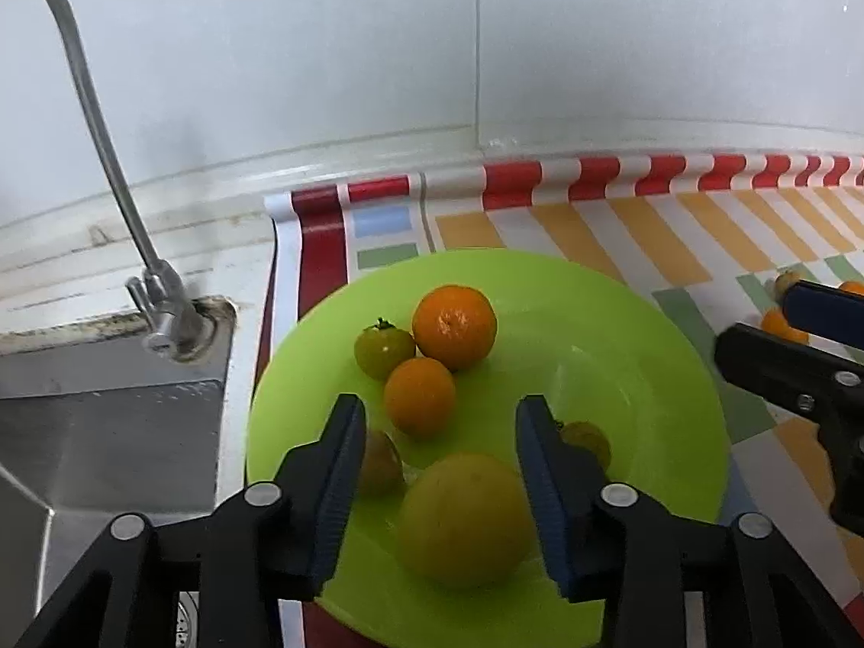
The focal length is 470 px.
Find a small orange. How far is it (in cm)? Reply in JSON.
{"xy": [452, 322], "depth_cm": 21.8}
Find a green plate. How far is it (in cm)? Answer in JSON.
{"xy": [579, 340], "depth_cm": 24.5}
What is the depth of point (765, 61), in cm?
31.9
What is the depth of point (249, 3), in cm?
23.7
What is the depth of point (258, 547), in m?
0.064
